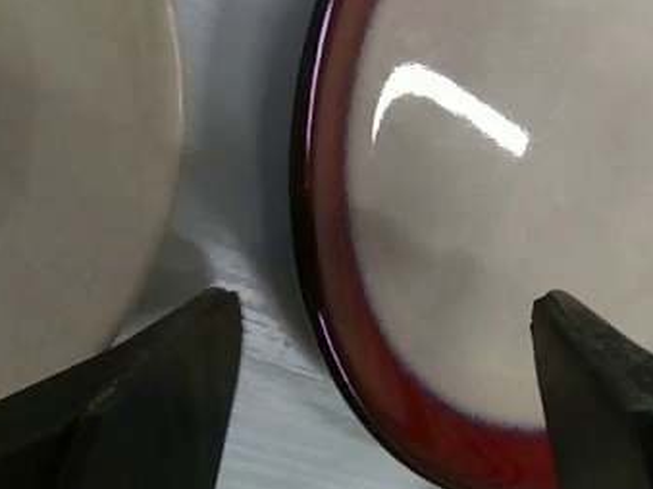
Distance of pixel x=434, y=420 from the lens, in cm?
17.9 centimeters

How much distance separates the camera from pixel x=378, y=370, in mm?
164 millimeters

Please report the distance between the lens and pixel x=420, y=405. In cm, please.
17.6 centimeters

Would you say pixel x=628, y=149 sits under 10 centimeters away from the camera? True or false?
false

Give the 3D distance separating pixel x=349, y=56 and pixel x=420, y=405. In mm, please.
84 millimeters

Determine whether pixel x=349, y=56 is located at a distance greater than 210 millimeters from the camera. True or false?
false

